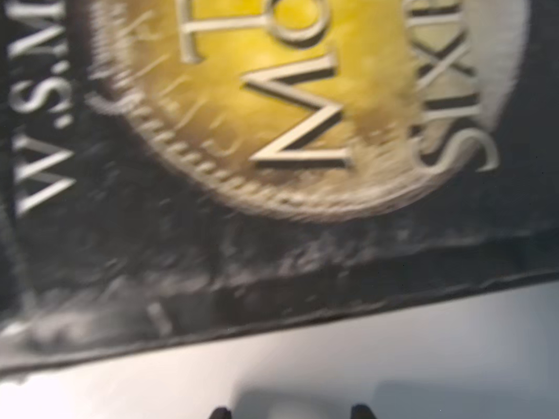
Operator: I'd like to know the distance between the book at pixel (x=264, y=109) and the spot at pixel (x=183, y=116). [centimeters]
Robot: about 2.1 centimeters
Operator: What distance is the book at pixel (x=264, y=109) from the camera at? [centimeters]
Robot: about 9.4 centimeters
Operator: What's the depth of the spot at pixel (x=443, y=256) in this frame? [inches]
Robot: about 3.6 inches
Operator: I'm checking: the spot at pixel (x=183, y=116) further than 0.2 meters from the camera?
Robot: no
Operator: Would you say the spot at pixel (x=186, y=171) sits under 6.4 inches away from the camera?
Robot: yes
